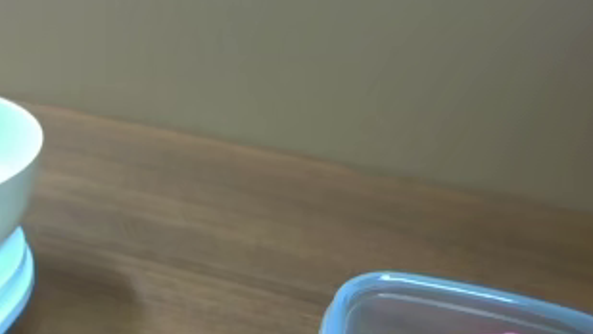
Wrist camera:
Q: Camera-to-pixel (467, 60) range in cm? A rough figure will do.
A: 59 cm
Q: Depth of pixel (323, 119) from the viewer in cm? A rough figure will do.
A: 63 cm
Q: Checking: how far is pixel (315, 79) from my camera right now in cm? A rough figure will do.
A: 61 cm
